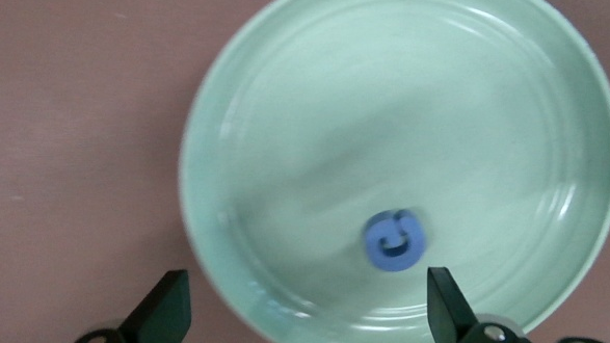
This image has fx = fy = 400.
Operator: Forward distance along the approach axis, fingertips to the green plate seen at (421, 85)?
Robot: approx. 36 millimetres
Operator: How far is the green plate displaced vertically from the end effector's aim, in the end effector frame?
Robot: up by 76 millimetres
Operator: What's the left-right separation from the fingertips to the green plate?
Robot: right by 52 millimetres
